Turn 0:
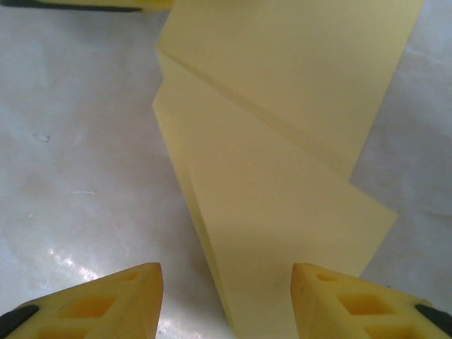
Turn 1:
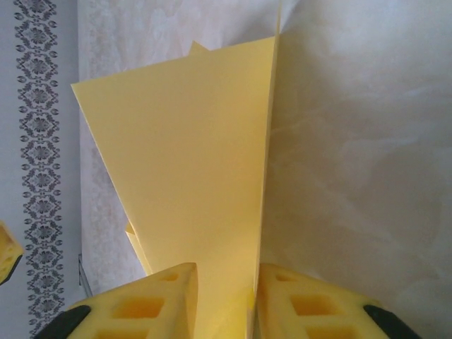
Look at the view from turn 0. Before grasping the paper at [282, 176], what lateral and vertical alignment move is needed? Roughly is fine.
Right 26 mm / up 15 mm

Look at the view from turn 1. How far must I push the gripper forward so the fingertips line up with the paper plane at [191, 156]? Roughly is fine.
34 mm

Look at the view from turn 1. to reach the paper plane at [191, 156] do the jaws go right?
Nope

